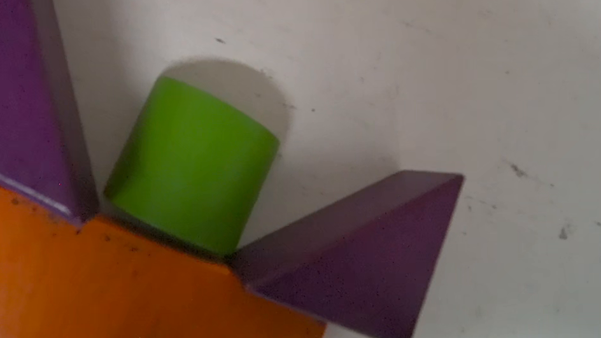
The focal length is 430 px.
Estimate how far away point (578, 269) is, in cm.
15.4
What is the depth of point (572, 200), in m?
0.153
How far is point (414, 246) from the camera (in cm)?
10.0
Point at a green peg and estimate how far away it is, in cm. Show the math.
Location: (192, 164)
Endpoints: (126, 142), (257, 198)
Size in pixels = sqrt((257 - 126)^2 + (198 - 142)^2) = 142 px
Actual size: about 3.3 cm
Depth = focal length * actual size / size in pixels = 430 * 3.3 / 142 = 10.0 cm
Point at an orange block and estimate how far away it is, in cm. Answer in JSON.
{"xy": [106, 303], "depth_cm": 9.2}
